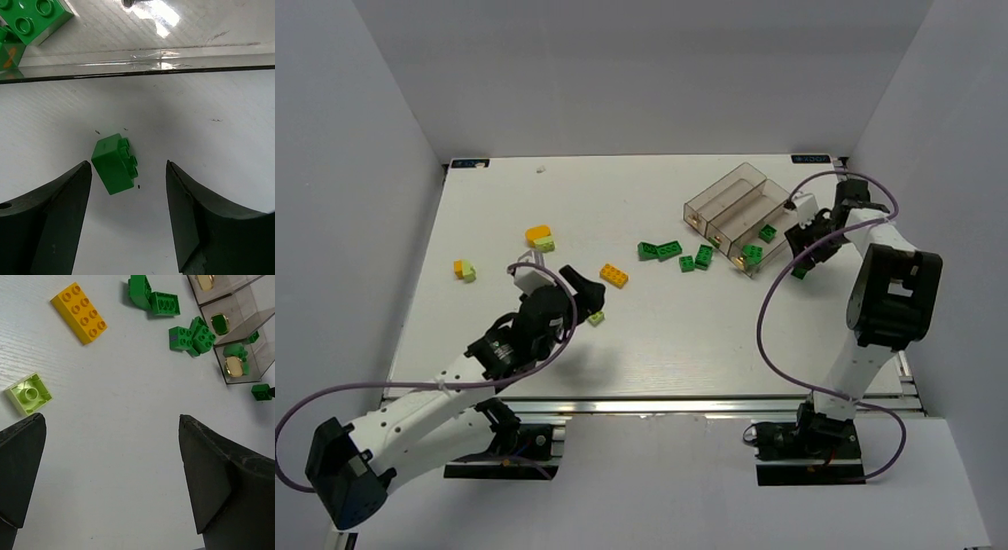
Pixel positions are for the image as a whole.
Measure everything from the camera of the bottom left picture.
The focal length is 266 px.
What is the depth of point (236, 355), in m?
0.465
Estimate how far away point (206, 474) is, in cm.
10.1
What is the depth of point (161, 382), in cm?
40.0
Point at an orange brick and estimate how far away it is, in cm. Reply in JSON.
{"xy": [80, 313], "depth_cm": 30.0}
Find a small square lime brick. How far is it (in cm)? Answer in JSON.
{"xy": [29, 393], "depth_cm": 26.4}
